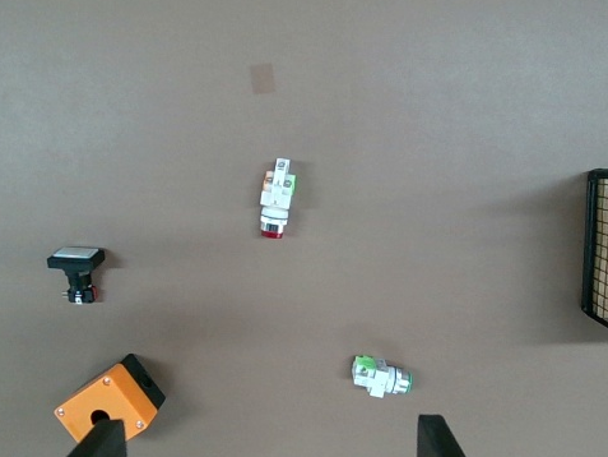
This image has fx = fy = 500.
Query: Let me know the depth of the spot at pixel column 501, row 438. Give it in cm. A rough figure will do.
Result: The camera is 57 centimetres from the spot at pixel column 501, row 438.
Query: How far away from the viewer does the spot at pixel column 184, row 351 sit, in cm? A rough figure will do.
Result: 57 centimetres.
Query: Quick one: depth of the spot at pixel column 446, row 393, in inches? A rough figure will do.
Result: Roughly 22 inches.
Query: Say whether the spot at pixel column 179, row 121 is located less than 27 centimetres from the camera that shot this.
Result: no
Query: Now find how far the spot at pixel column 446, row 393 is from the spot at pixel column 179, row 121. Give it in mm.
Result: Around 429 millimetres.
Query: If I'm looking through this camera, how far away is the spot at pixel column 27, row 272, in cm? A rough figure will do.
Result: 57 centimetres or so.
